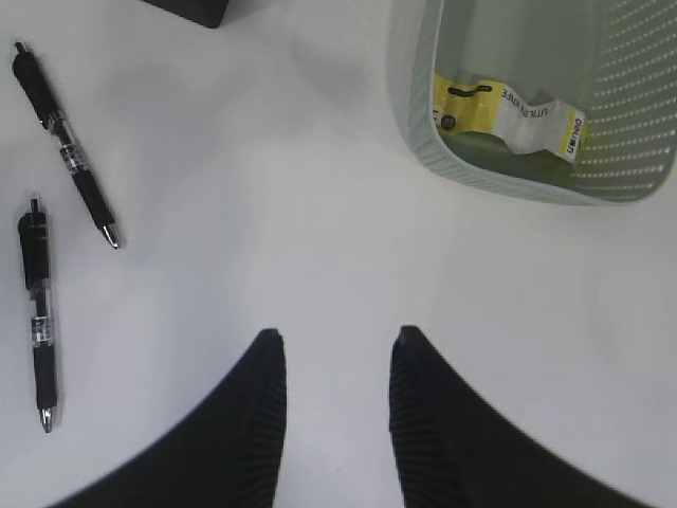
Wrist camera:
* **the basket located at [422, 149] left/right from fingers:** Right by 59 mm.
* **TCP lateral offset to the waste paper located at [507, 111]:** Right by 123 mm.
* **forward gap from the fingertips along the gripper's pointing direction to the waste paper located at [507, 111]:** 258 mm.
